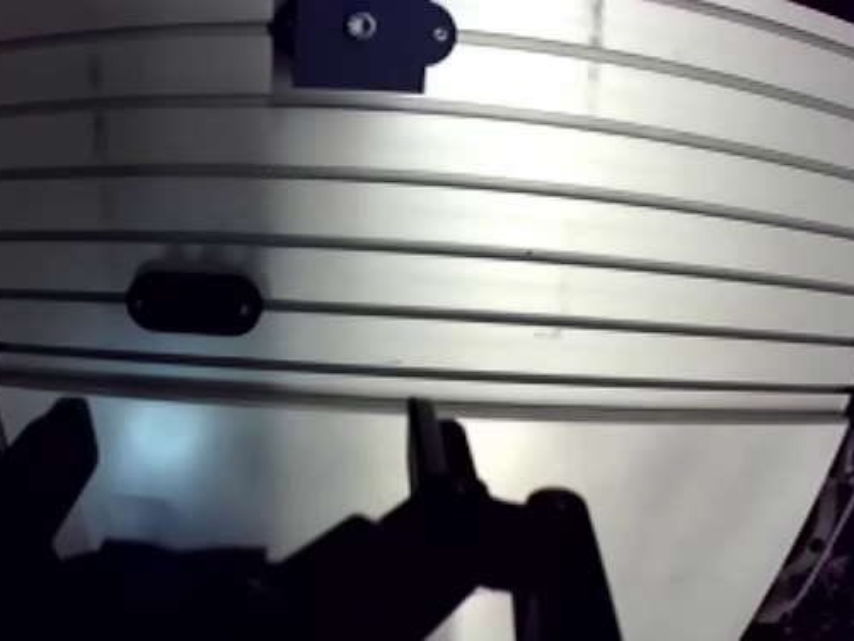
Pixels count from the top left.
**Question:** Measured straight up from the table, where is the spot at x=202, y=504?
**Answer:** 0 mm

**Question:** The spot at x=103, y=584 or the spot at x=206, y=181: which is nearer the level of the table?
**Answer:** The spot at x=206, y=181

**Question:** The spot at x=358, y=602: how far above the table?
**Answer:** 378 mm

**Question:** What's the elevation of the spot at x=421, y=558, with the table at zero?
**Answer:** 366 mm

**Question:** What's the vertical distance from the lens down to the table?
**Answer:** 445 mm

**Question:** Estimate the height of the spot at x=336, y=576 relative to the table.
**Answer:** 374 mm

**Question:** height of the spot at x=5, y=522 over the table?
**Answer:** 365 mm

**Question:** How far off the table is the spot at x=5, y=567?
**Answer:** 377 mm

